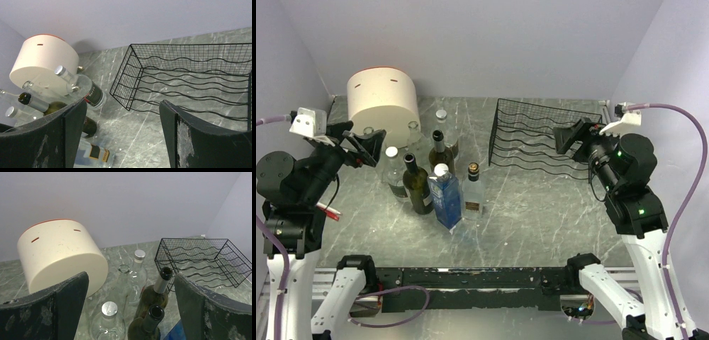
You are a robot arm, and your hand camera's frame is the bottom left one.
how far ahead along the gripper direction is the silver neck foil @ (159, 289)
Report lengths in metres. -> Around 0.088 metres to go.
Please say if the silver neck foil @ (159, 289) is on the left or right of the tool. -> Easy: right.
